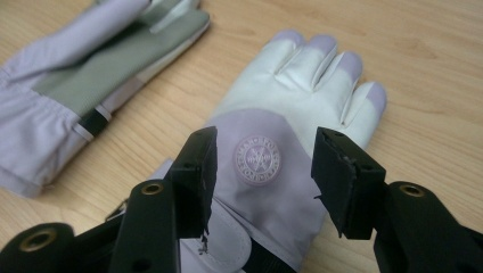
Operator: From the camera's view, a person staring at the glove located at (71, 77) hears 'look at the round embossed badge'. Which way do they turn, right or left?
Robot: right
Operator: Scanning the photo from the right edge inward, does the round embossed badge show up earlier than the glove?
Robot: yes
